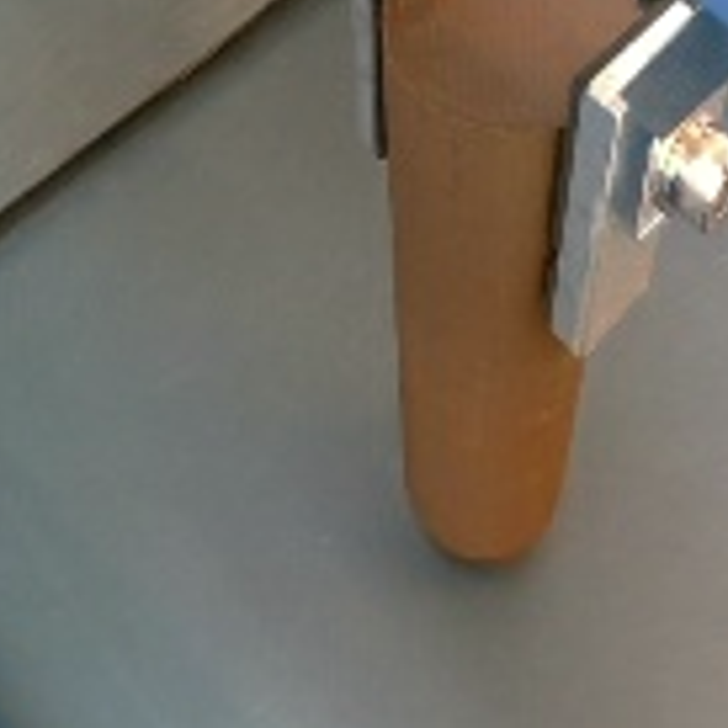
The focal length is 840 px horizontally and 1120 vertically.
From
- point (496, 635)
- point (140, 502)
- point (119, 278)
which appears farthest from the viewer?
point (119, 278)

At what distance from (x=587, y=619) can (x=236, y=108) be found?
17.5 centimetres

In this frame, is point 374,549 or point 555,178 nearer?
point 555,178

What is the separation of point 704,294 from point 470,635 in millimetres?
110

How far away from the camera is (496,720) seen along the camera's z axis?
19.3 cm

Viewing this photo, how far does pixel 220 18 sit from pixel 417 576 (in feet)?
0.56

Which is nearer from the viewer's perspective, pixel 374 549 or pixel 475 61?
pixel 475 61

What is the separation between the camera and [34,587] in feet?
0.71

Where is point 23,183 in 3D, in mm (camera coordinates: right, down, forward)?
(-106, -42, 270)

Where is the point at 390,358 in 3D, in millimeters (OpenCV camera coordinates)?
(8, -1, 241)

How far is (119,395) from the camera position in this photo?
0.790 feet

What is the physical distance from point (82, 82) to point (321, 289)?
0.313 ft

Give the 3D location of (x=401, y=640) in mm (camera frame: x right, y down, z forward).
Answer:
(9, 51, 204)

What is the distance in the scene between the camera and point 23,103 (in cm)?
26.8

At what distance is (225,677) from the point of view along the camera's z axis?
20.2cm

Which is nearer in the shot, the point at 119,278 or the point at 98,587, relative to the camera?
the point at 98,587

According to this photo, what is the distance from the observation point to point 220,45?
302 mm

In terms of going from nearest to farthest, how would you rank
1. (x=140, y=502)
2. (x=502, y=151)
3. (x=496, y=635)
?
(x=502, y=151)
(x=496, y=635)
(x=140, y=502)

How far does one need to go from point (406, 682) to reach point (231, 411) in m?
0.08

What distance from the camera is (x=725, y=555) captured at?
8.17 inches

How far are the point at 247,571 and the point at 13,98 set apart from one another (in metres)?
0.14

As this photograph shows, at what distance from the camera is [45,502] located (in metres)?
0.23

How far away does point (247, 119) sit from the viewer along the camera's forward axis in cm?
29.0
